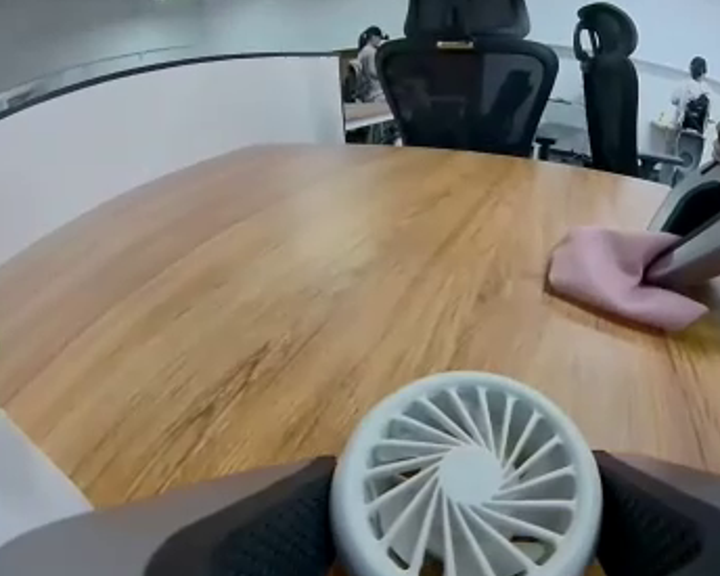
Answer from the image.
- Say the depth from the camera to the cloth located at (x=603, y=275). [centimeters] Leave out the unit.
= 16.8
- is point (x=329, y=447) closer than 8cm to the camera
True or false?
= False.
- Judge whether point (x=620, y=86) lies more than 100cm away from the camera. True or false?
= False.
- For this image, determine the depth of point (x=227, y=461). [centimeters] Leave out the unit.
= 12.4
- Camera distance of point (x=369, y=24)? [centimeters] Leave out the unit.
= 356.8
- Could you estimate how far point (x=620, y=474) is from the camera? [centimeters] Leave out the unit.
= 6.1
